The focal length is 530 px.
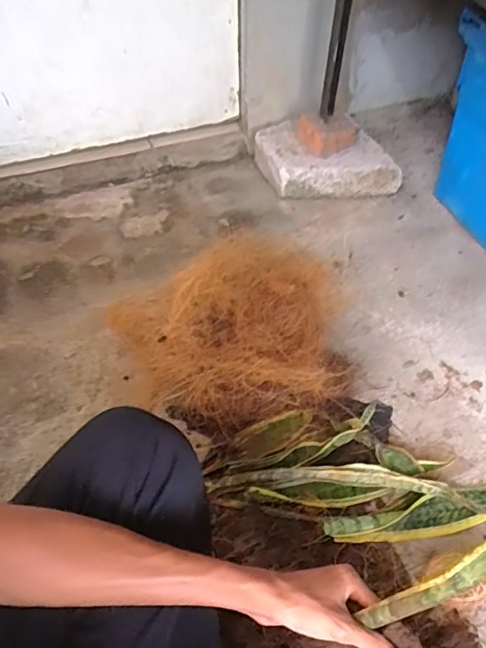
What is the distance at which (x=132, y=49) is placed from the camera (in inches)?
40.58

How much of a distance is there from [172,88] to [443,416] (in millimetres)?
799

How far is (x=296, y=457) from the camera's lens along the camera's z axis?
682 mm

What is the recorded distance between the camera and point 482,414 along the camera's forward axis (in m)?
0.728

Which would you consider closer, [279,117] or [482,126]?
[482,126]

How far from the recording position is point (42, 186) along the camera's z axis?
3.665 ft

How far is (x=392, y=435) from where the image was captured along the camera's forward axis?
71.1 centimetres

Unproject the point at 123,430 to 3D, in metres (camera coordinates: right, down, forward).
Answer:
(-0.108, 0.098, 0.475)

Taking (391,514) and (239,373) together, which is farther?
(239,373)

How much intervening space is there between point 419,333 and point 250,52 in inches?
23.50

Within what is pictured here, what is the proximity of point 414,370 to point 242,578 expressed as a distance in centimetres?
47.8

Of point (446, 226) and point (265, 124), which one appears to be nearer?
point (446, 226)

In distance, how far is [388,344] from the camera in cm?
82.0

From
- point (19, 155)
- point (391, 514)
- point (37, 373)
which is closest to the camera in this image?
point (391, 514)

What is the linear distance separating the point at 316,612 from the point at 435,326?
55.4cm

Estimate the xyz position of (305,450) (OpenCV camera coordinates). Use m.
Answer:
(0.085, 0.173, 0.693)

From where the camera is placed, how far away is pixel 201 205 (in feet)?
3.503

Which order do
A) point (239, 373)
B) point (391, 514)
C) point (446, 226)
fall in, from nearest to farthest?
point (391, 514) < point (239, 373) < point (446, 226)

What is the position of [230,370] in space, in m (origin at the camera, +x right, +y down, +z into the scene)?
(-0.016, 0.064, 0.698)

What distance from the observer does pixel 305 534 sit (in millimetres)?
604

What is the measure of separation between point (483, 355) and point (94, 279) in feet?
2.182

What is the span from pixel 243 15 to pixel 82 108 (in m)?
0.349

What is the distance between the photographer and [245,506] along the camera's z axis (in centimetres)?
63.3
